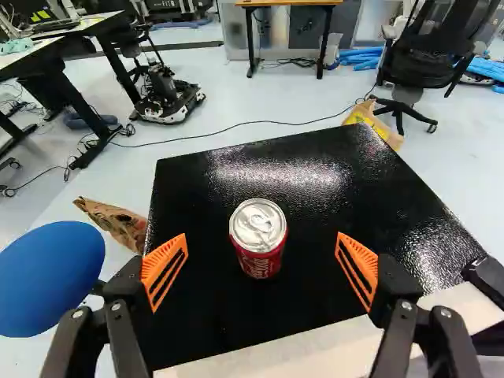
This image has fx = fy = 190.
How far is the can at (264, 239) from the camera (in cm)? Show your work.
True size ≈ 5.2 cm
Edges: (230, 239), (286, 239)
Apparent size = 286 − 230 = 56 px
Depth = focal length × true size / apparent size = 190 × 5.2 / 56 = 17.6 cm
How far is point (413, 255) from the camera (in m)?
0.253
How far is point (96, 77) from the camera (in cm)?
272.3
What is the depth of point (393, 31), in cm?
139.4
